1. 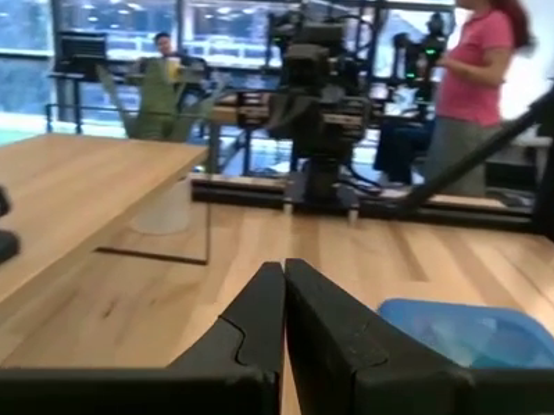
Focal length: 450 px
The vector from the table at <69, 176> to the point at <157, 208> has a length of 258 mm.
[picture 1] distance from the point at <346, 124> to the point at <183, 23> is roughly 3361 mm
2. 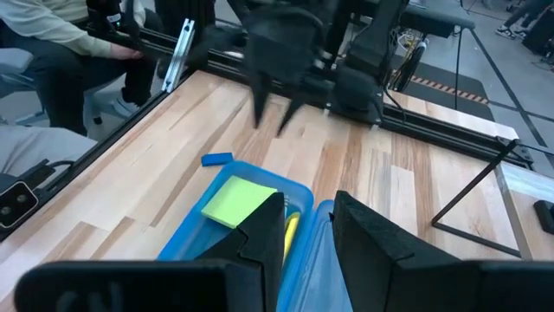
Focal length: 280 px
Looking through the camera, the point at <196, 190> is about 417 mm away.
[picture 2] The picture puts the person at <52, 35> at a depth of 808 mm.
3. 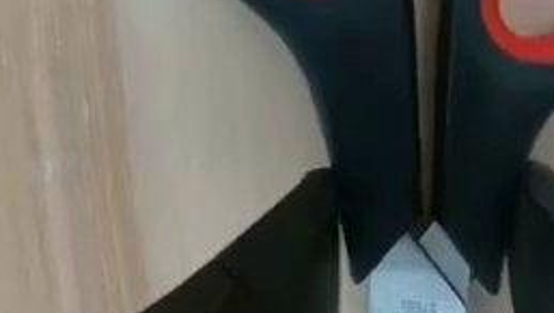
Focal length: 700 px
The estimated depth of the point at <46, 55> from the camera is 120 mm.
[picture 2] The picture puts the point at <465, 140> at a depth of 624 mm.
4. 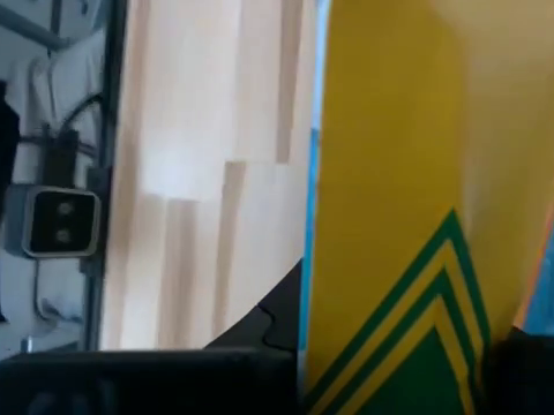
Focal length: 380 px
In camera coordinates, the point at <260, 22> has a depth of 233 mm.
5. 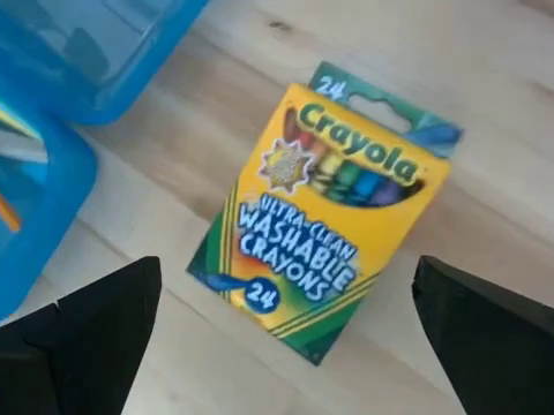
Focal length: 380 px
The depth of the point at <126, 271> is 89 mm.
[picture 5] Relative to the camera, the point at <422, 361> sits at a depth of 171 mm.
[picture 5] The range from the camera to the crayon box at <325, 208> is 151 mm.
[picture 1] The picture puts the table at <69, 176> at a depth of 348 mm.
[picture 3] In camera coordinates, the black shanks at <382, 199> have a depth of 102 mm.
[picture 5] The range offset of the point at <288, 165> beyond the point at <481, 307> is 76 mm.
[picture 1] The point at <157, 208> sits 605 mm from the camera.
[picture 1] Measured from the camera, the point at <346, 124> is 605 mm away.
